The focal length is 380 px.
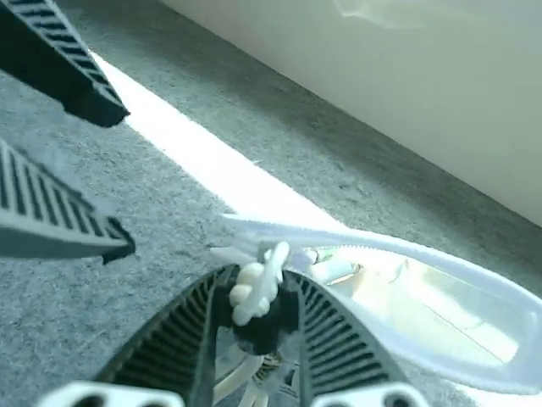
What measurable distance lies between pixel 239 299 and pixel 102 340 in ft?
0.557

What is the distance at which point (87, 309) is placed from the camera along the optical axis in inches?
9.85

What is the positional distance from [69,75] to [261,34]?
47.2 cm

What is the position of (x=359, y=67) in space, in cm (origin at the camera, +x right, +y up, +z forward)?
(9.8, 16.8, 47.2)

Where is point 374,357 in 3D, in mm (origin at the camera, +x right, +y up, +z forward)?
(21, -35, 87)

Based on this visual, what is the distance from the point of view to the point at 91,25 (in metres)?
0.498

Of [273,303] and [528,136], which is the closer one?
[273,303]

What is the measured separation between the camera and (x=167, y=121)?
0.403 meters

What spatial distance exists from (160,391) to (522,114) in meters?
0.437

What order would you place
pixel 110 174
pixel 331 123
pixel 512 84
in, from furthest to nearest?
pixel 331 123
pixel 512 84
pixel 110 174

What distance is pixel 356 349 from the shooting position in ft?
0.293

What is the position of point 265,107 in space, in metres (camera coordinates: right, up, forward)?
(-0.018, 0.119, 0.468)

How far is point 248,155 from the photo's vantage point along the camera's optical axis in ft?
1.304

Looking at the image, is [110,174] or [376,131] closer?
[110,174]

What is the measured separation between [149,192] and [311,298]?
253 millimetres

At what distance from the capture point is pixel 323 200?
378 mm

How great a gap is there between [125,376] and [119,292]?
0.669 ft

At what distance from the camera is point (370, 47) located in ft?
1.484

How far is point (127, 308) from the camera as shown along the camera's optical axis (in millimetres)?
257

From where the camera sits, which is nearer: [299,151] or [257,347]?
[257,347]

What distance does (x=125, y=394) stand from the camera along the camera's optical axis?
0.069m

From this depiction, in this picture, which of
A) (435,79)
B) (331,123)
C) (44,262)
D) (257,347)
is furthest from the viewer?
(331,123)
